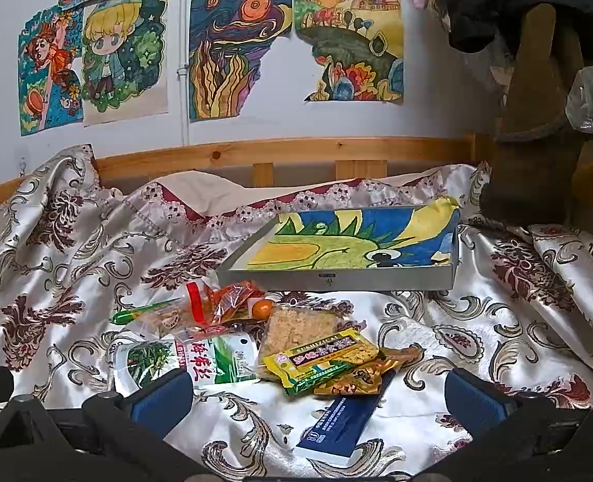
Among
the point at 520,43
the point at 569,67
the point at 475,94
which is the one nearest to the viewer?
the point at 569,67

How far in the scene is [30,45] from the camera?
85.8 centimetres

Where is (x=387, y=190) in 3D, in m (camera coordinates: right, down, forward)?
(0.185, -0.104, 0.782)

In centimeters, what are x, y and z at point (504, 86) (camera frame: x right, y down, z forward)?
(38.4, -30.3, 62.2)

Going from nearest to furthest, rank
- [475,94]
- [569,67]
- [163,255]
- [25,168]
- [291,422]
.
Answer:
[291,422]
[569,67]
[163,255]
[475,94]
[25,168]

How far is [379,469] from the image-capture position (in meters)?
0.227

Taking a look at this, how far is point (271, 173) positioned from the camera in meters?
0.897

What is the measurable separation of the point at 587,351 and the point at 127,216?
2.595 ft

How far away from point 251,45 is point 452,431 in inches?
35.85

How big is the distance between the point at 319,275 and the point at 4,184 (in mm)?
723

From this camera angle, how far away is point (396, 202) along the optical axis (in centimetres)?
75.5

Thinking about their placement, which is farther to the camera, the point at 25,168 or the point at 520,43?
the point at 25,168

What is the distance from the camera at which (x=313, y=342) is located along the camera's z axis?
0.402 metres

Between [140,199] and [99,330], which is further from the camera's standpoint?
[140,199]

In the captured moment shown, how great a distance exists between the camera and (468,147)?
0.857 metres

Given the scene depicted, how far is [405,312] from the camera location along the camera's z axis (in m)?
0.467

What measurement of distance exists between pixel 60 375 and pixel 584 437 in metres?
0.424

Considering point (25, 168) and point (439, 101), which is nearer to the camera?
point (439, 101)

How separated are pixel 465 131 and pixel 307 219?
48.2cm

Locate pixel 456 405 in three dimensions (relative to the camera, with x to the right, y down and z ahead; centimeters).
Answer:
(5.2, 5.3, 11.1)

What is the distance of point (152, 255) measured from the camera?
0.740 m

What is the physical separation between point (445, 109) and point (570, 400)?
32.03 inches

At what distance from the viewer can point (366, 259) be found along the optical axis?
604 mm
